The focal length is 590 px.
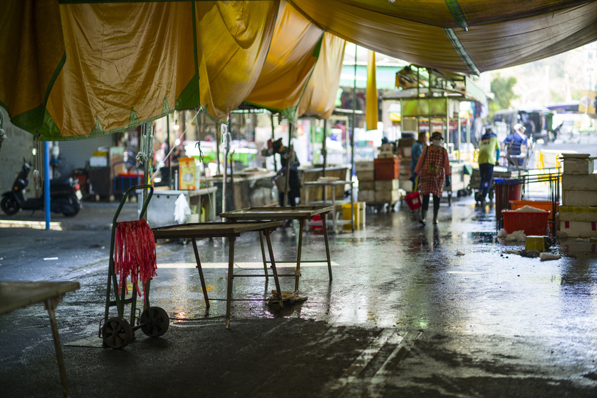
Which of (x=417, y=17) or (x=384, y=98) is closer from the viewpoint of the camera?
(x=417, y=17)

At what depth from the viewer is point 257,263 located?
29.2ft

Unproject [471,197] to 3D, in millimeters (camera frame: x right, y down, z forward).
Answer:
(5932, -41, 20219)

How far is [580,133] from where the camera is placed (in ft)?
128

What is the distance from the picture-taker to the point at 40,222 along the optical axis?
48.2ft

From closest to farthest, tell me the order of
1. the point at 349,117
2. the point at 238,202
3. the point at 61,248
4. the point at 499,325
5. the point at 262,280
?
the point at 499,325
the point at 262,280
the point at 61,248
the point at 238,202
the point at 349,117

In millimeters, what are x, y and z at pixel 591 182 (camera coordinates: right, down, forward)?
(4966, -273, 10023)

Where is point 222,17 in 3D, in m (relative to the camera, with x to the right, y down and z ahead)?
(-0.91, -2.19, 7.10)

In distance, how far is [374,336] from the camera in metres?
4.97

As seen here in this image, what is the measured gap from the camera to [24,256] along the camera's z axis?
10008 mm

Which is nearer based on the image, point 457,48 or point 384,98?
point 457,48

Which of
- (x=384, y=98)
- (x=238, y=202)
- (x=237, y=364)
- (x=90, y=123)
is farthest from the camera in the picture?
(x=384, y=98)

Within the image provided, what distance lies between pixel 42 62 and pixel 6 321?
2.61 m

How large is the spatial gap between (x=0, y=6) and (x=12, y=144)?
532 inches

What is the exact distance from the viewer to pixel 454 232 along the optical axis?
38.4 ft

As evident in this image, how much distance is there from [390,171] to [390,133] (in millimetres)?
18617

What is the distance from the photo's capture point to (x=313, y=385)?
3928 mm

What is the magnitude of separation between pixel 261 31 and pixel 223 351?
4.27 metres

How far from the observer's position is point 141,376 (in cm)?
420

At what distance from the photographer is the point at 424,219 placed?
13453mm

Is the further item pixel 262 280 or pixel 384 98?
pixel 384 98

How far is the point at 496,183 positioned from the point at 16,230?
10.5 metres

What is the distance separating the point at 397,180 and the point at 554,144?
23.2 m
